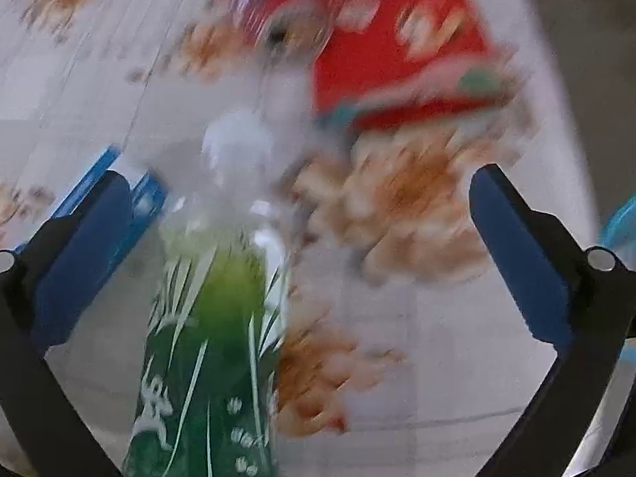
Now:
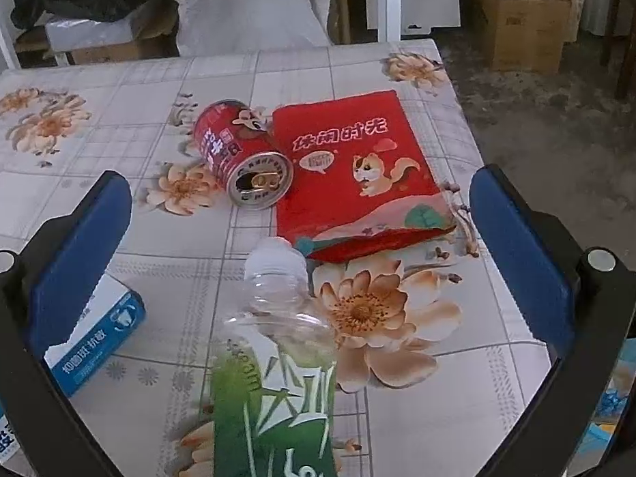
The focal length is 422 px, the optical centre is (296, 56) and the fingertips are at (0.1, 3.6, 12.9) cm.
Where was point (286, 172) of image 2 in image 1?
[322, 26]
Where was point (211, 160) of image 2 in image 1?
[239, 13]
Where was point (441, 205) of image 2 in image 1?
[496, 69]
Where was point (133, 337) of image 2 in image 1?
[153, 227]
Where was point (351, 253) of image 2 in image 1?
[396, 121]
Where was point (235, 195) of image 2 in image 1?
[266, 54]
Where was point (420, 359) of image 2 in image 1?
[474, 253]
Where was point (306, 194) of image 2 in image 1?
[345, 52]
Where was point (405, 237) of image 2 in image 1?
[456, 106]
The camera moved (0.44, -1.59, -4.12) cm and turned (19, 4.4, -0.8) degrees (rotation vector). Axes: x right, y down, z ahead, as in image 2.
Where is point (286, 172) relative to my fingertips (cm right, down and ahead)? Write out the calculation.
In image 1: (322, 26)
Lens distortion: small
Corrected for the turn = (322, 26) rotated by (-19, -4.4, 0.8) degrees = (289, 169)
Parallax in x = 289 − 286 = 3 px, too small to triangulate
Depth by eye ≈ 33.9 cm
Right of the camera ≈ -0.9 cm
Down from the camera ≈ 9.6 cm
From the fingertips = (right, down, depth) − fingertips = (-0.9, 9.6, 33.9) − (0.1, 3.6, 12.9) = (-1.0, 6.0, 21.0) cm
Between the fingers? no
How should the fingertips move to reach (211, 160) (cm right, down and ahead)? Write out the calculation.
In image 1: (239, 13)
Lens distortion: small
Corrected for the turn = (239, 13) rotated by (-19, -4.4, 0.8) degrees = (203, 154)
Parallax in x = 203 − 211 = -8 px, too small to triangulate
Depth by eye ≈ 33.6 cm
Right of the camera ≈ -7.0 cm
Down from the camera ≈ 8.5 cm
From the fingertips = (right, down, depth) − fingertips = (-7.0, 8.5, 33.6) − (0.1, 3.6, 12.9) = (-7.1, 4.9, 20.7) cm
Between the fingers? no
